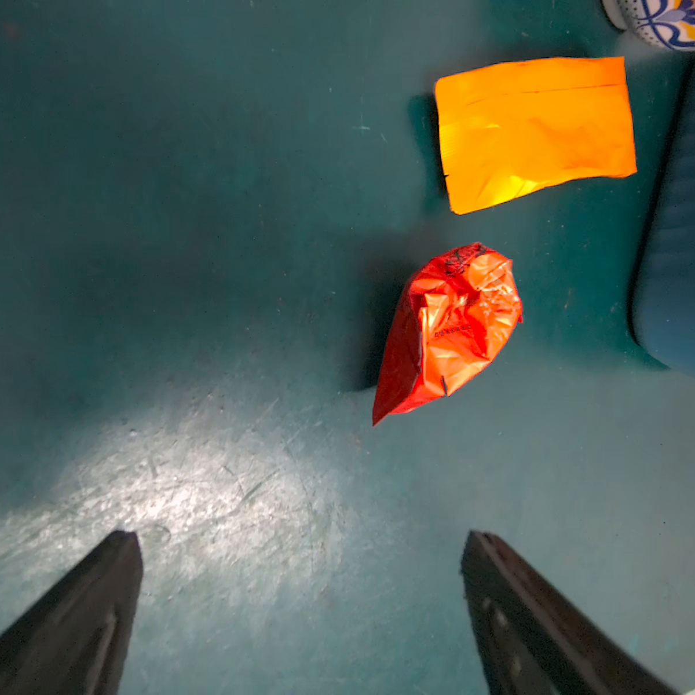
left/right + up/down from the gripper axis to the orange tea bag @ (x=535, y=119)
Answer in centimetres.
Move the gripper 10.5 centimetres right and 9.2 centimetres up.
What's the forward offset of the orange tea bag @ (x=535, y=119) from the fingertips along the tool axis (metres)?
Close to 0.140 metres.
